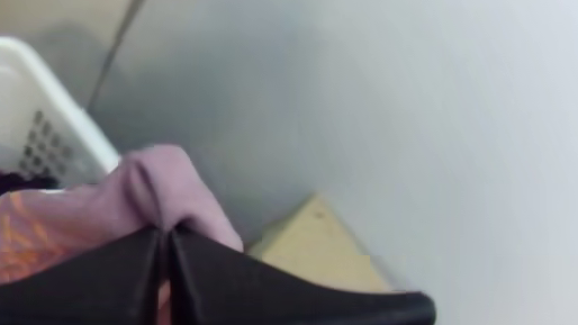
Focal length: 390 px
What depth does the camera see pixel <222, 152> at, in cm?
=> 61.2 cm
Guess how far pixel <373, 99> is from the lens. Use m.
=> 0.471 m
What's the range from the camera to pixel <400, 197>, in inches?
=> 20.3 in
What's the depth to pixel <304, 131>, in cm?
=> 53.3 cm
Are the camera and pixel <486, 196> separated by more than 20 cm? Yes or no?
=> yes
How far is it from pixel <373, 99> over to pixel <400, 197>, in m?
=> 0.137 m
